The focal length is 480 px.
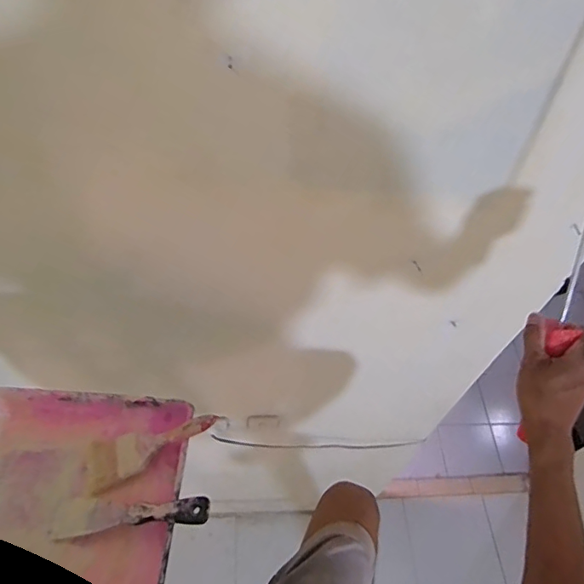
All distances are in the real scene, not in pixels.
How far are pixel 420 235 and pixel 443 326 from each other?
0.296m

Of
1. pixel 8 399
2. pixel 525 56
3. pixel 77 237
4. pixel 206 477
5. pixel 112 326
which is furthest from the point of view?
pixel 206 477

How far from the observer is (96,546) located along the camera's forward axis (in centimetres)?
58.1

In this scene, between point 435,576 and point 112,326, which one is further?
point 435,576

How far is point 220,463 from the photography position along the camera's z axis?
1.804 metres

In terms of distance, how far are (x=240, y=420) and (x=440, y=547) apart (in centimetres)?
162.4

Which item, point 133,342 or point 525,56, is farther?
point 133,342

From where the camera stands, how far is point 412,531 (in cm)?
247.1

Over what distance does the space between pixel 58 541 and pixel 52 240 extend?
452 mm

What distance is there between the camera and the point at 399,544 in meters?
2.458

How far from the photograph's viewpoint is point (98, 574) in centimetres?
56.3

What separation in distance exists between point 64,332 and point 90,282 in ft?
0.570

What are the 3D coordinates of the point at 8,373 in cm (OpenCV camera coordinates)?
(-59.7, 17.2, 102.0)

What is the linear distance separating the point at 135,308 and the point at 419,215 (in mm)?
530

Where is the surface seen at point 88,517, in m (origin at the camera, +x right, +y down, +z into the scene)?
(-0.249, 0.277, 0.594)

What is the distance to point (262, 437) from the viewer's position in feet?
4.719

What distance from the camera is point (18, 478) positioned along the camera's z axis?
631mm

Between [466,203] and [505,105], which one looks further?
[466,203]

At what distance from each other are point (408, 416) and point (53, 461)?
0.945 metres

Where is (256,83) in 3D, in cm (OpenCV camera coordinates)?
(-3.9, -23.0, 53.4)

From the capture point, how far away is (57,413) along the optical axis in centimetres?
69.3

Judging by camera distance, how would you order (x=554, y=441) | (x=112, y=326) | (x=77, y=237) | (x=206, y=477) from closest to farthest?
(x=554, y=441)
(x=77, y=237)
(x=112, y=326)
(x=206, y=477)

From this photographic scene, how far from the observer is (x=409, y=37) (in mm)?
502
